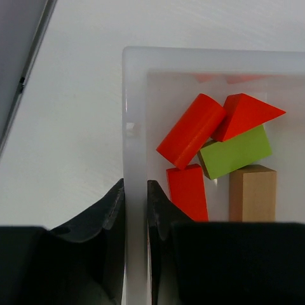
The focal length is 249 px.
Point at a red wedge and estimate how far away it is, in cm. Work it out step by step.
Location: (246, 114)
Edges: (234, 94), (250, 129)
Apparent size = sqrt((250 - 234)^2 + (129 - 94)^2) = 38 px
Actual size ≈ 2.6 cm
Depth = focal length * actual size / apparent size = 249 * 2.6 / 38 = 17.0 cm
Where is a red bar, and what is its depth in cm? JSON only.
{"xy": [188, 191], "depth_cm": 17.7}
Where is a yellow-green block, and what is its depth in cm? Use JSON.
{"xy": [234, 152], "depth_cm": 17.5}
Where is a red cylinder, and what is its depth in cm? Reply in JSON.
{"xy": [192, 130], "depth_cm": 16.6}
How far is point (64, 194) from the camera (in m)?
0.227
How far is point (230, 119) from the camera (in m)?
0.163
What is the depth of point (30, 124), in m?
0.222
